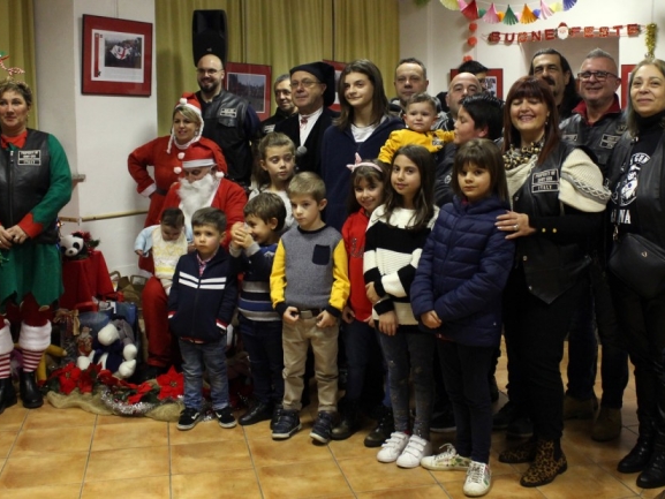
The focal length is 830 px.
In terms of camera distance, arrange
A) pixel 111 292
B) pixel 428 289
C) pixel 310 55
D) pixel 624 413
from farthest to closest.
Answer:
1. pixel 310 55
2. pixel 111 292
3. pixel 624 413
4. pixel 428 289

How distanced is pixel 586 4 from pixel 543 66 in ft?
12.1

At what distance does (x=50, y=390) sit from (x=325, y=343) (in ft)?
5.24

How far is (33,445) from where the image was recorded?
365 centimetres

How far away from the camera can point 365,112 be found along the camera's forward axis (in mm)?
3714

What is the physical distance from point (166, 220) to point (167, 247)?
0.47 ft

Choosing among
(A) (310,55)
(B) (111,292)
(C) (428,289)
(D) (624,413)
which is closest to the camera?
(C) (428,289)

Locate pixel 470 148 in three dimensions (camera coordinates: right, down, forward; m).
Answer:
(0.49, -0.36, 2.94)

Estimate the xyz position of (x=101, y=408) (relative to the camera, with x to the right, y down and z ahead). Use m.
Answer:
(-1.11, 0.77, 4.05)

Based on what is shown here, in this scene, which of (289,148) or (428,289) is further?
(289,148)

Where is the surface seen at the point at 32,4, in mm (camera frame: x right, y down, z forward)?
(-1879, -1540, 5270)

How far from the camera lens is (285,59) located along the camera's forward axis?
22.8 ft

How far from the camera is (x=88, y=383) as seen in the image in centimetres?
422

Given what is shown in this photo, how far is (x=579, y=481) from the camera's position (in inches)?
123

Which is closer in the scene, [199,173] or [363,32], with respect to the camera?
[199,173]

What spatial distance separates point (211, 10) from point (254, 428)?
2884 millimetres

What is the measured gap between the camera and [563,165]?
2.89 m

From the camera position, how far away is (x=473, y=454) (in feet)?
10.2

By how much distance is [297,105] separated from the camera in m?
4.21

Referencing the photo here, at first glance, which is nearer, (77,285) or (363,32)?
(77,285)

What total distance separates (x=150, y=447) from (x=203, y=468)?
1.18 feet

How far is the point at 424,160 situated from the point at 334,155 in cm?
67

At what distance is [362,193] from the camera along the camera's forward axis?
3.40 m
